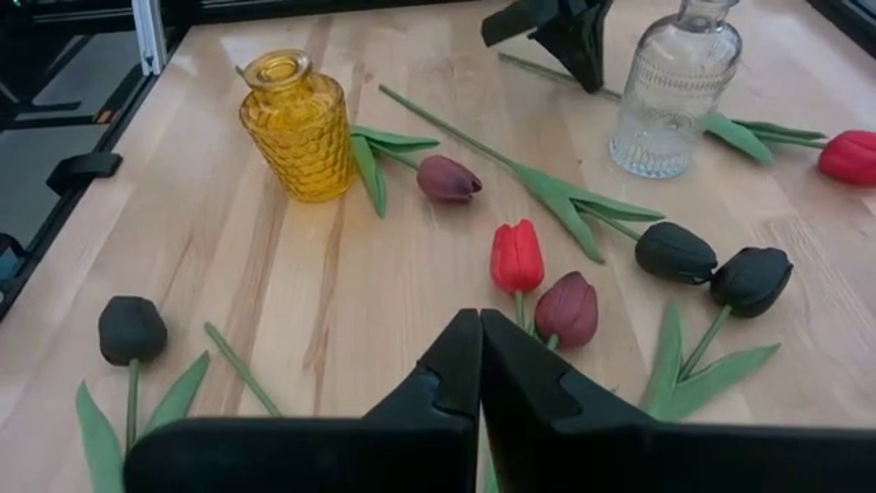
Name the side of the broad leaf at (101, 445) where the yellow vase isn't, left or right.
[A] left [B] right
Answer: [A] left
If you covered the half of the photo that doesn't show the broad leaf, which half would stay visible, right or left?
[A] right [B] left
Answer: [B] left
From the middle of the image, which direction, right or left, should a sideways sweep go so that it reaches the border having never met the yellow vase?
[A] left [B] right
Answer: [B] right
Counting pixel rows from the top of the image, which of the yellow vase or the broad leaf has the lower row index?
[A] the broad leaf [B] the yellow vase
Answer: [B] the yellow vase
